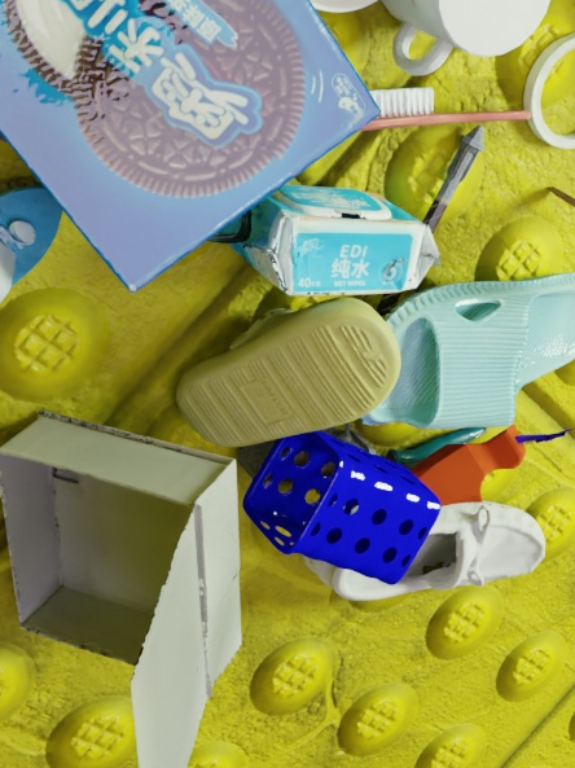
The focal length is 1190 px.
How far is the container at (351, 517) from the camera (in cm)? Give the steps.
Edges: (238, 458), (427, 538)
Real span ≈ 15.7 cm
Span in the image = √((427 − 238)² + (538 − 458)²) = 205 px
Distance = focal length × real span / span in the image = 1190 × 15.7 / 205 = 91.1 cm
